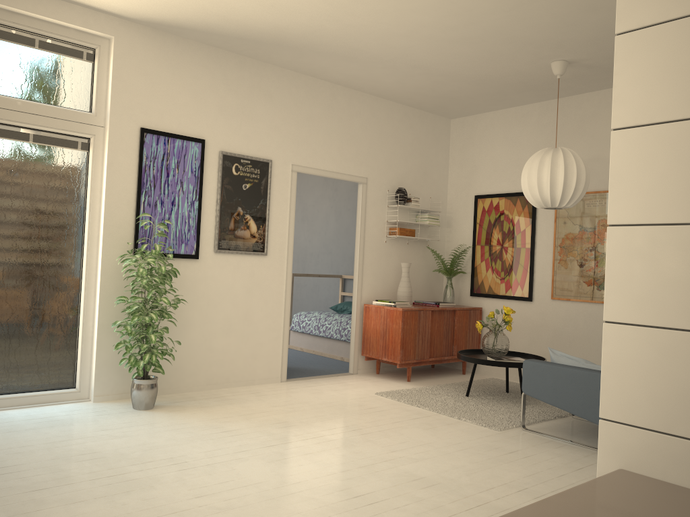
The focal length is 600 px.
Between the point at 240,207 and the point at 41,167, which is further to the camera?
the point at 240,207

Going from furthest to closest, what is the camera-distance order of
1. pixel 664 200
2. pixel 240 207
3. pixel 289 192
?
pixel 289 192 → pixel 240 207 → pixel 664 200

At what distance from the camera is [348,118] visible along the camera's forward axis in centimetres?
601

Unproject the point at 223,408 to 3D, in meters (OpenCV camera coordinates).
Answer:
(-0.91, 1.15, 4.47)

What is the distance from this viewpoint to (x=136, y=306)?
4.17m

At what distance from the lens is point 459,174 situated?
22.7 feet

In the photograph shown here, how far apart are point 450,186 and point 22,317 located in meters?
4.66

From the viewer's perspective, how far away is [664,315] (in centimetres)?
55

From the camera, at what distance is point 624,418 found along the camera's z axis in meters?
0.57

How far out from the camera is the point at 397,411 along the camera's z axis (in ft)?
15.2

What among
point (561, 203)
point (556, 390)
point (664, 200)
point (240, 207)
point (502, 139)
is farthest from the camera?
point (502, 139)

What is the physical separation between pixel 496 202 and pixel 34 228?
448 cm

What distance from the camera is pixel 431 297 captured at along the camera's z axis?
6.89 metres

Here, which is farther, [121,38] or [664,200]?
[121,38]

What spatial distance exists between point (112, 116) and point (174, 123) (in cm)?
50

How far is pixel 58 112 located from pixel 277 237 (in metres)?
2.06

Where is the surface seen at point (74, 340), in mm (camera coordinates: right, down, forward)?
(-2021, 644, 4463)

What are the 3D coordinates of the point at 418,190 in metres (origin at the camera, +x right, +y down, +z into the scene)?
(0.83, -0.72, 6.71)

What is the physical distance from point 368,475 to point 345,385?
7.78 ft

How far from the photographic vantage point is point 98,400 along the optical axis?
14.6 ft

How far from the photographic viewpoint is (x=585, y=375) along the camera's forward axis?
3837 mm

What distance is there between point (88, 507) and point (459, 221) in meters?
5.14

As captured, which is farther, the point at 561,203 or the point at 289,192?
the point at 289,192
